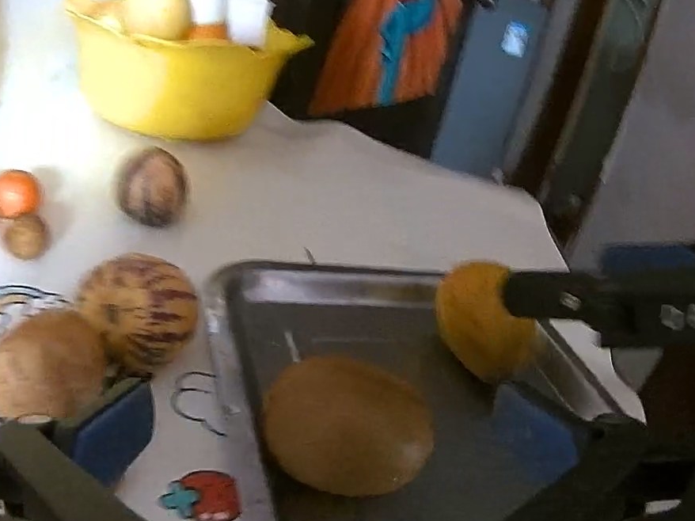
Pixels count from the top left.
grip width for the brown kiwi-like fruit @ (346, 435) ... 6 cm
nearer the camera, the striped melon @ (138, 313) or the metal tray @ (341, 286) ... The striped melon
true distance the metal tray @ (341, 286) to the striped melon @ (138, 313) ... 14 cm
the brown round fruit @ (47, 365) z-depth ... 18 cm
